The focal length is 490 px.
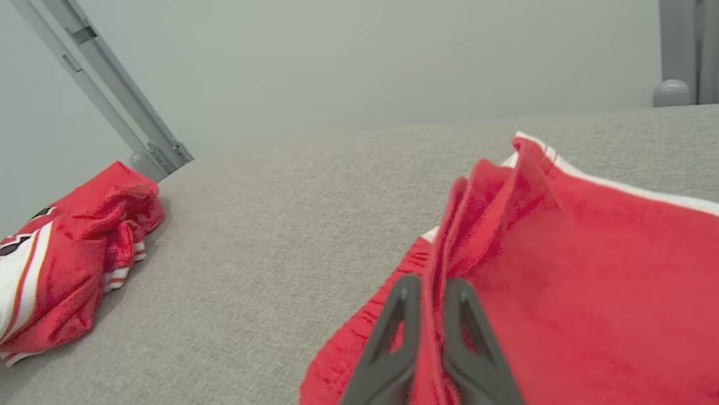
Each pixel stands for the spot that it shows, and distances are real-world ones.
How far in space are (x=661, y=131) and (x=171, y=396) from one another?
12.53 inches

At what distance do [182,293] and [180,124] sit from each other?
32.97 inches

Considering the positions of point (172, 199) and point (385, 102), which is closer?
point (172, 199)

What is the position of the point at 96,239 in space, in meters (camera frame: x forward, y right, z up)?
(0.391, -0.195, -0.029)

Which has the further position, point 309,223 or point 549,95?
point 549,95

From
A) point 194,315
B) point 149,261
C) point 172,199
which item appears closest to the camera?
point 194,315

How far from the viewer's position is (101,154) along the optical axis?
3.456 ft

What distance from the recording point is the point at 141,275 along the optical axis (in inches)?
15.65

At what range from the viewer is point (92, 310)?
37.1 centimetres

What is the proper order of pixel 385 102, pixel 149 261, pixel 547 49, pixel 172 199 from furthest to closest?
1. pixel 385 102
2. pixel 547 49
3. pixel 172 199
4. pixel 149 261

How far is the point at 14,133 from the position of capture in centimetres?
93.9

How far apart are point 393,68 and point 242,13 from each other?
261mm

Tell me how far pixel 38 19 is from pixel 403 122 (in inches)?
27.23

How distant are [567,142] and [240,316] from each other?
230 mm

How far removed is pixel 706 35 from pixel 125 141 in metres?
1.029

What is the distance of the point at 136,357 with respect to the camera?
315 mm

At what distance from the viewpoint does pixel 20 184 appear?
37.15 inches

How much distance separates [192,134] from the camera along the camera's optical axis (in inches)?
44.00

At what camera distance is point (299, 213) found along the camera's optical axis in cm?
36.9

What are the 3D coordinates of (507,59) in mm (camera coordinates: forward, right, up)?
(634, 189, 182)

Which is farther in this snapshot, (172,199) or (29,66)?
(29,66)

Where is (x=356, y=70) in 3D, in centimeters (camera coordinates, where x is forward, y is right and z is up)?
(77.6, -0.2, 19.8)

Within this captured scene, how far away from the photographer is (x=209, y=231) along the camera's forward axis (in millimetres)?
406
